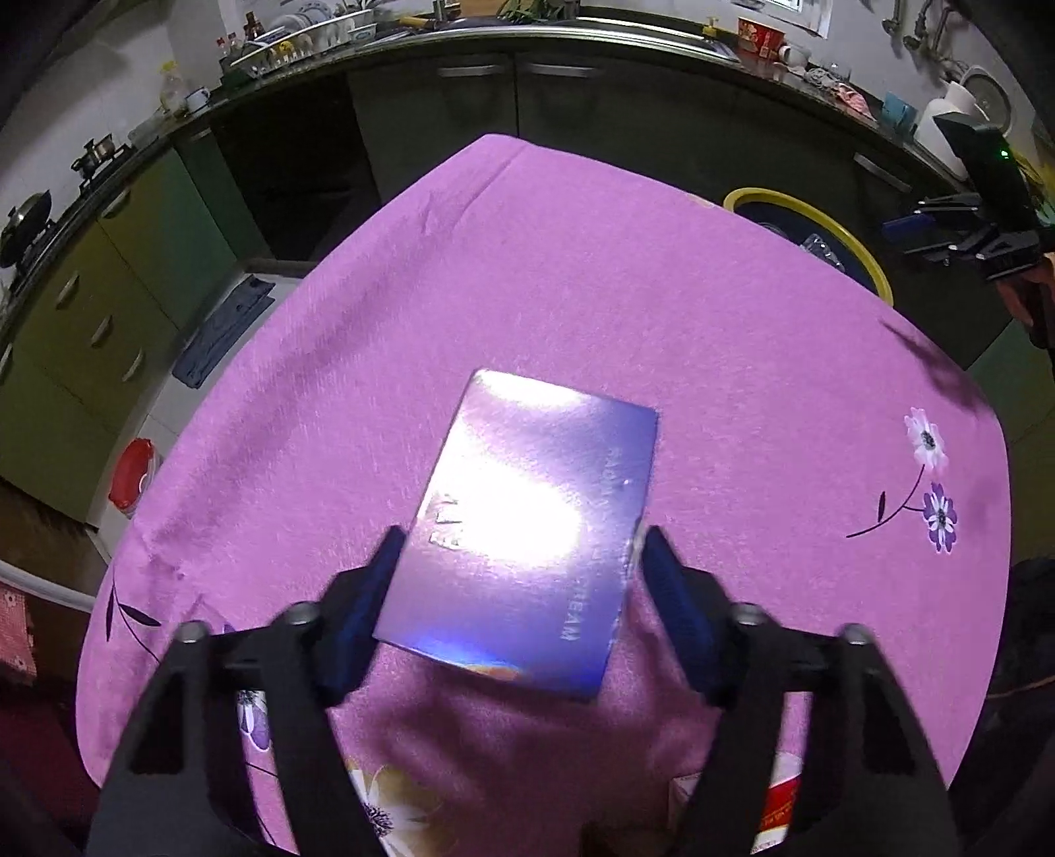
Query: Give a pixel on any bin, and its distance along the optical axis in centimetres.
Result: (823, 231), 38 cm
Query: Where in the image can you see a shiny purple box?
Result: (527, 520)
Query: Report the depth value at the pink tablecloth at (593, 290).
Result: About 23 cm from the camera.
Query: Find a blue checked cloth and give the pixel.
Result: I'd need a view that shows the blue checked cloth, and this one doesn't.
Query: Can you see a tape measure? (Y/N)
Result: N.
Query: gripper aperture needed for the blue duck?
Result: The camera can't see the blue duck from here.
